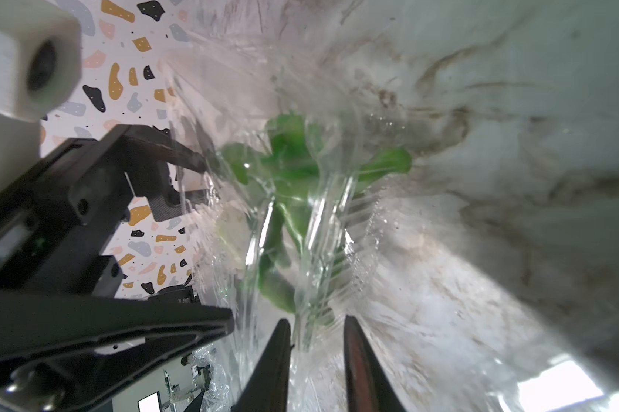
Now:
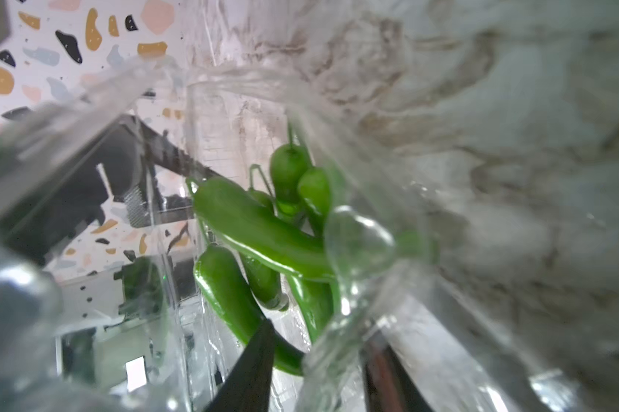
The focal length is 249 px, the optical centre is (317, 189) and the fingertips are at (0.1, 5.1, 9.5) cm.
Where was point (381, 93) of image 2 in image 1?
[385, 145]
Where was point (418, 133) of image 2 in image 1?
[417, 179]
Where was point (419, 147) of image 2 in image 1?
[419, 189]
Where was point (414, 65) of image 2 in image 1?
[409, 126]
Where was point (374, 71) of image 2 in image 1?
[377, 127]
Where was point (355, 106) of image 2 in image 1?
[365, 153]
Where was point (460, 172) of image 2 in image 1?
[452, 210]
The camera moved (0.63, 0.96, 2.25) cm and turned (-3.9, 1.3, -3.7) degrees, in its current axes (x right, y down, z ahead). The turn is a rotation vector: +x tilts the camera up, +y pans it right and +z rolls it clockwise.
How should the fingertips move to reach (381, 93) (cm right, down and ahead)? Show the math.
Match in image 1: (385, 145)
Lens distortion: small, but non-square pixels can throw off triangulation
Depth: about 10.0 cm
Right of the camera: about 2.6 cm
Down from the camera: about -3.6 cm
Offset = (right, down, depth) - fingertips = (2.6, -3.6, 10.0) - (0.1, 5.1, 9.5) = (2.5, -8.7, 0.5) cm
Would the fingertips close on that exact spot? no
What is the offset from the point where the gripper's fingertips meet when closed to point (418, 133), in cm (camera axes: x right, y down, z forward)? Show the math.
Match in image 1: (417, 179)
Lens distortion: small, but non-square pixels can throw off triangulation
Depth: about 8.9 cm
Right of the camera: about 3.6 cm
Down from the camera: about -1.8 cm
Offset = (right, down, depth) - fingertips = (3.6, -1.8, 8.9) - (0.1, 5.1, 9.5) = (3.5, -6.9, -0.6) cm
Would the fingertips close on that exact spot? no
